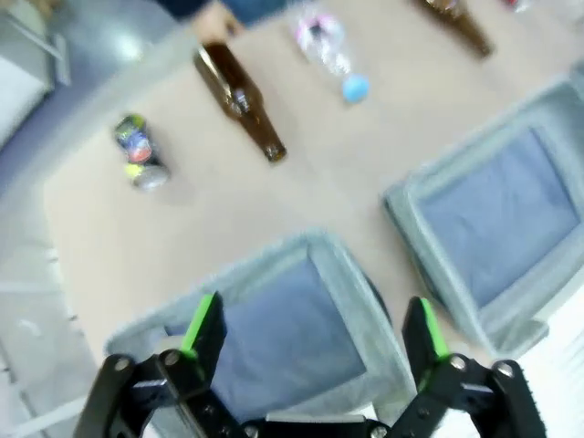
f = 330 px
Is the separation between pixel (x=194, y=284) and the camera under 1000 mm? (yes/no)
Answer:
yes
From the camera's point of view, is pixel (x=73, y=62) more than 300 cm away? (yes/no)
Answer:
no
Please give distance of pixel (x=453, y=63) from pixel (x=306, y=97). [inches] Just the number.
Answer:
8.9
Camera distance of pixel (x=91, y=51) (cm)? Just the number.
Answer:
138.0
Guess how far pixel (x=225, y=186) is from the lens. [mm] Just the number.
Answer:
415
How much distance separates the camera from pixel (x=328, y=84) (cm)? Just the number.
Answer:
41.2
